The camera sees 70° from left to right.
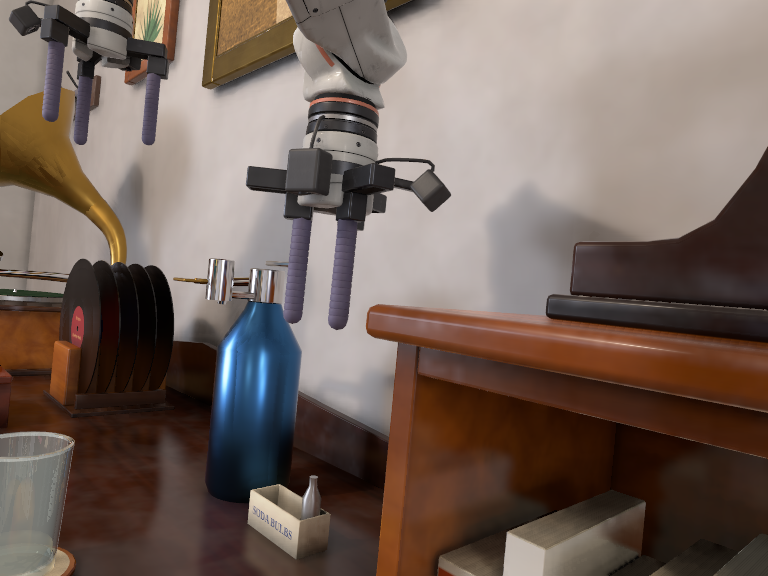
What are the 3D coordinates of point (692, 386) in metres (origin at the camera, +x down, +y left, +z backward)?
(0.034, -0.108, -0.194)

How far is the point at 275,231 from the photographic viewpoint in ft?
3.179

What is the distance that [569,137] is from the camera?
0.569m

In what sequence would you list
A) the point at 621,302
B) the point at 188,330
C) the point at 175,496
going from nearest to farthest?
the point at 621,302
the point at 175,496
the point at 188,330

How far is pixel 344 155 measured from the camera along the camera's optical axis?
0.466m

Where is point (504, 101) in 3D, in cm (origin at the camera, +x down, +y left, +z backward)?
(-21.3, -13.8, -63.2)

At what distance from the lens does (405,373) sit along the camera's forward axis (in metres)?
0.322

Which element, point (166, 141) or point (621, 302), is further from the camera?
point (166, 141)

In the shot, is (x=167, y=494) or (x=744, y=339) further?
(x=167, y=494)

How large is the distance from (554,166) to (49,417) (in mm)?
848

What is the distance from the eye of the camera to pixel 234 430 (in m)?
0.618

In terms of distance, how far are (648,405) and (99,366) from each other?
97.2 cm

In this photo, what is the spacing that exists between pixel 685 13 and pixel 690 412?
1.428 feet

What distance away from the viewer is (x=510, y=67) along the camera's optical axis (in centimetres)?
62.9

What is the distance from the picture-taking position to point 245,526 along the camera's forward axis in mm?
564

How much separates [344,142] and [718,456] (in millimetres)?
396

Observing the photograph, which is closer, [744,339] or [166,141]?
[744,339]

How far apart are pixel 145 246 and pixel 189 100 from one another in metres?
0.391

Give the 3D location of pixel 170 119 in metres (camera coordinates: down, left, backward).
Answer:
(-0.413, 0.524, -1.356)

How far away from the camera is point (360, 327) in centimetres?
78.6

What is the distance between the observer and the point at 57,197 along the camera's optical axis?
51.35 inches

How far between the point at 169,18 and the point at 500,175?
3.615 ft

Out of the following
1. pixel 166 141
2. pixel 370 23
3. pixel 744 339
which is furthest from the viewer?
pixel 166 141
